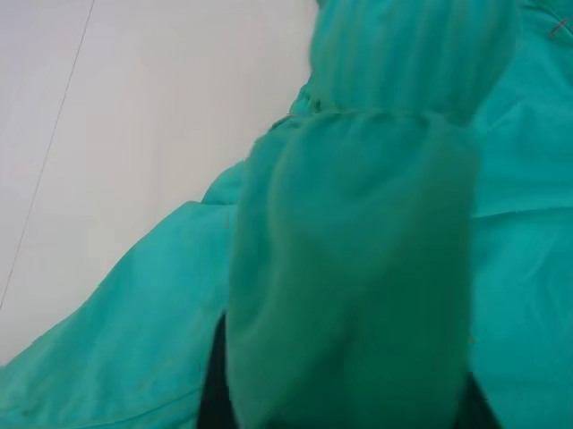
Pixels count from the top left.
Q: Length of the straight line joining the surface at 279,396 and the surface at 552,251? A rough figure will do.
A: 15 cm
Q: Length of the straight line joining the surface at 215,359 and the surface at 450,319? A rough figure will do.
A: 5 cm
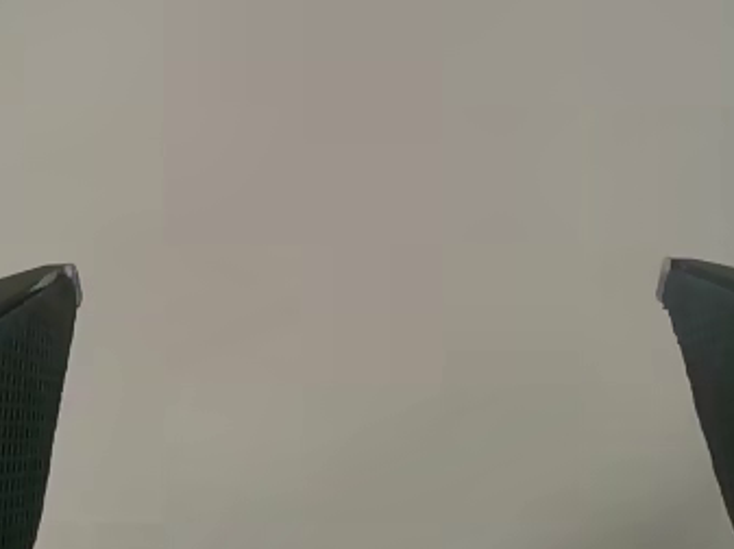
Q: Length of the straight line joining the surface at 49,410 and the surface at 31,504? A rough figure will do.
A: 1 cm
Q: Length of the straight line joining the surface at 7,502 and the surface at 684,321? A rough figure will do.
A: 8 cm
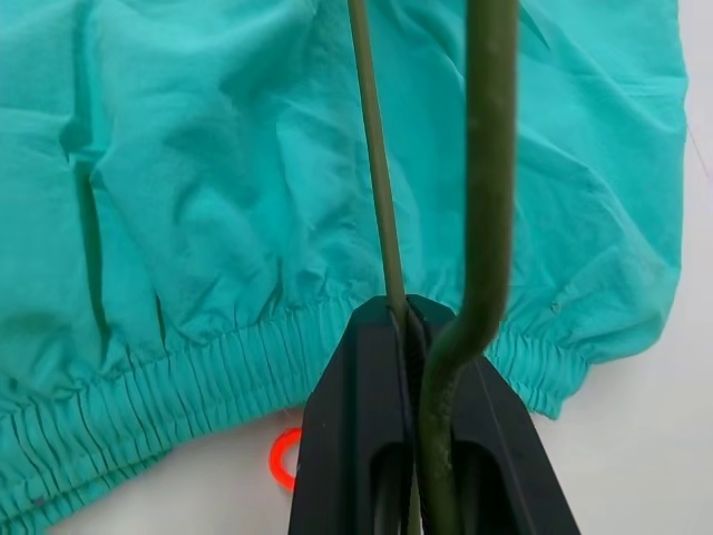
Q: Length of the straight line joining the surface at 238,108 and the surface at 81,363? A rough figure will do.
A: 8 cm
Q: Length of the straight line joining the surface at 243,357 and the surface at 537,443? A rough figure will do.
A: 8 cm
